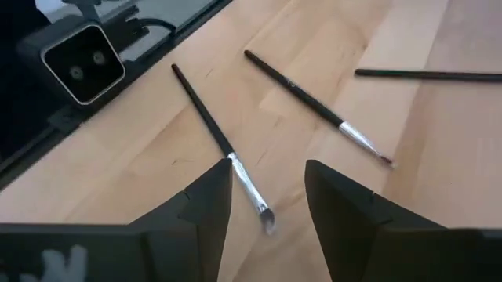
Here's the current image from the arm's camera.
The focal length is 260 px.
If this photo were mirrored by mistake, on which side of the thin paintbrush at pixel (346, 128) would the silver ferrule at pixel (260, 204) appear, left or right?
right
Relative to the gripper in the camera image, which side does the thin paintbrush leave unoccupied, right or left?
left
